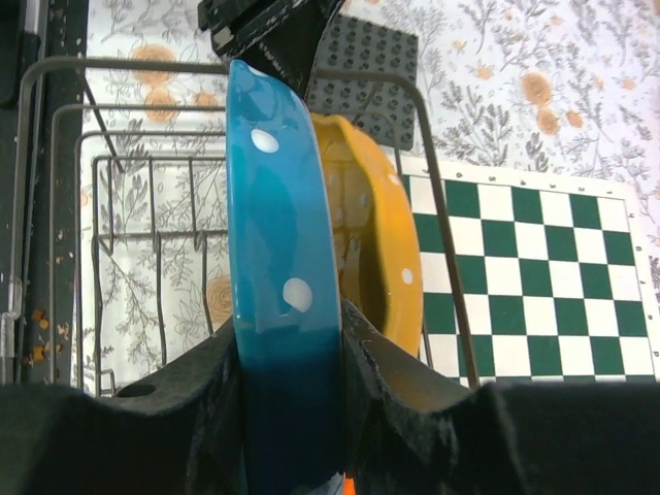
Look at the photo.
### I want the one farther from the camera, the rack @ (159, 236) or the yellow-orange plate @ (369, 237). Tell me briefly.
It would be the rack.

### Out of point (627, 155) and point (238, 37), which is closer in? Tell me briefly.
point (238, 37)

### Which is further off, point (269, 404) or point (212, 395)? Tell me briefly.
Point (269, 404) is further.

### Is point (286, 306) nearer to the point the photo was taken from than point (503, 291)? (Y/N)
Y

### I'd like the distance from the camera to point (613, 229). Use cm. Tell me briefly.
Depth: 49.3 cm.

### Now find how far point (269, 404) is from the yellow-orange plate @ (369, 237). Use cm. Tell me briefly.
roughly 10.3 cm

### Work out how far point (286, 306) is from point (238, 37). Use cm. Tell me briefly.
It's about 19.3 cm.

